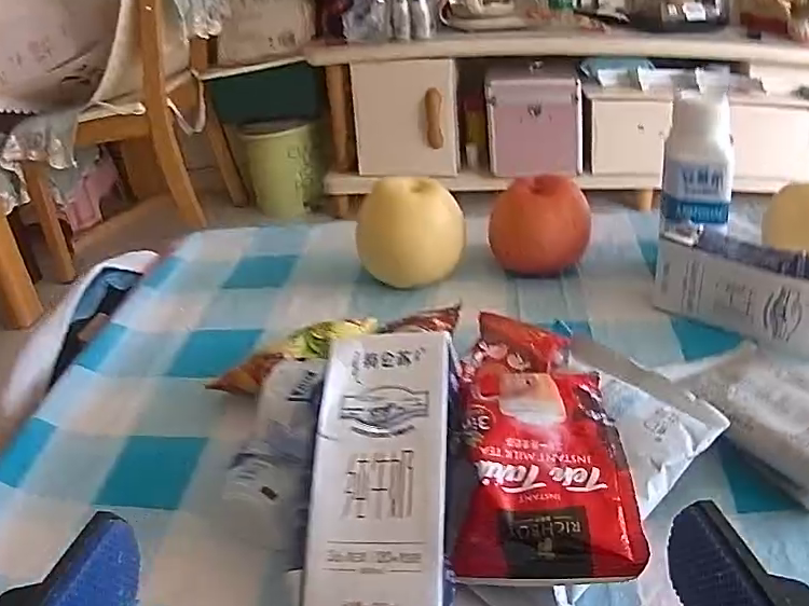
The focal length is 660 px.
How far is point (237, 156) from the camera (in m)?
1.757
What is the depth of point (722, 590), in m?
0.088
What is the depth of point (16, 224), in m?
1.511
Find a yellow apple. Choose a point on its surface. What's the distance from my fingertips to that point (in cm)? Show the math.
Where the fingertips would meet: pixel (400, 501), depth ≈ 13.1 cm
Yellow apple: pixel (409, 220), depth ≈ 45.1 cm
Ahead = object depth - fingertip depth = 45.1 - 13.1 = 32.0 cm
Right of the fingertips ≈ 0.5 cm
Down from the fingertips ≈ -10.9 cm
Distance = √(ahead² + right² + down²) = √(32.0² + 0.5² + (-10.9)²) = 33.8 cm
